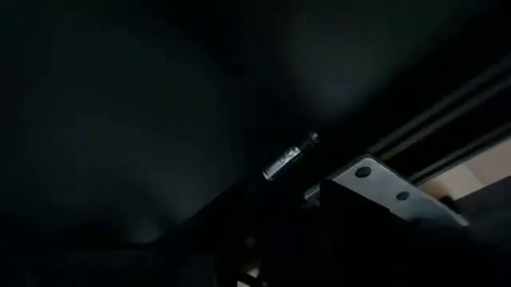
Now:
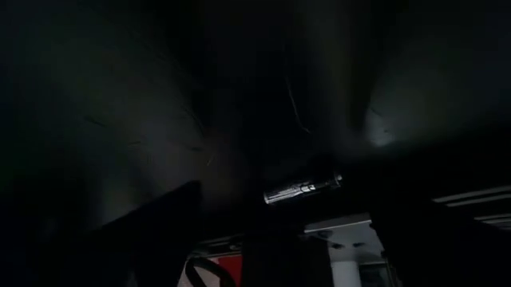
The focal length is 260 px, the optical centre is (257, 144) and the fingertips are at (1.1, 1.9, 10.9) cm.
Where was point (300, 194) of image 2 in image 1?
[290, 160]
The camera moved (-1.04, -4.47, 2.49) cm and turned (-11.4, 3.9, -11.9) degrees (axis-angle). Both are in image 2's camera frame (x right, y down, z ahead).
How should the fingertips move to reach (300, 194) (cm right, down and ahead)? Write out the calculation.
Match in image 1: (290, 160)
Lens distortion: small
Without the rotation = (290, 160) rotated by (11.4, -3.9, 11.9) degrees = (274, 113)
Disparity in y = 113 - 194 = -81 px
Pixels from centre = 113 - 144 = -31 px
Depth = (focal length * move down - pixels from centre * move ahead) / disparity = (260 * (-4.47) - (-31) * 2.49) / (-81) = (-1162.2 - (-77.19)) / (-81) = -1085.01 / (-81) = 13.4 cm
Right of the camera = (x - centre x) * depth / focal length = (300 - 257) * 13.4 / 260 = 2.2 cm
Down from the camera = (y - centre y) * depth / focal length = (194 - 144) * 13.4 / 260 = 2.6 cm
From the fingertips = (right, down, depth) - fingertips = (2.2, 2.6, 13.4) - (1.1, 1.9, 10.9) = (1.1, 0.7, 2.5) cm
Is that point where the fingertips would close? no
